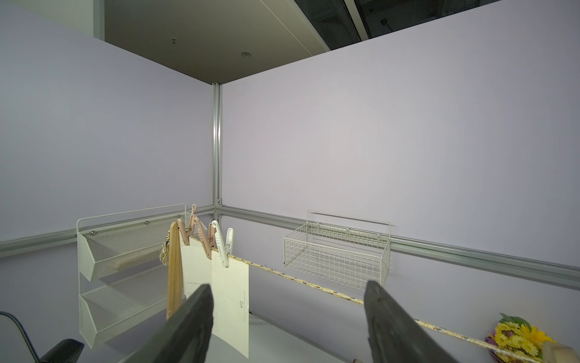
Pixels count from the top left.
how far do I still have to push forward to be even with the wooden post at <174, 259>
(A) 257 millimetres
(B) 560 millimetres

A

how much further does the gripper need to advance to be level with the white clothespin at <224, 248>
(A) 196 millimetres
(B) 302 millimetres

A

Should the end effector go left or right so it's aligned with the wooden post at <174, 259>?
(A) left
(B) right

A

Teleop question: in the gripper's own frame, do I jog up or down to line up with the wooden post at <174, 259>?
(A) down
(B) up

A

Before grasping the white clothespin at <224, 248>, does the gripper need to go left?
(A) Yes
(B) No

A

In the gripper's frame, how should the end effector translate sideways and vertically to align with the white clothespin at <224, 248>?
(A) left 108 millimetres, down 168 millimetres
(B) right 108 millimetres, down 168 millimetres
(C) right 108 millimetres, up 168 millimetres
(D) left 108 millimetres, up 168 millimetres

A

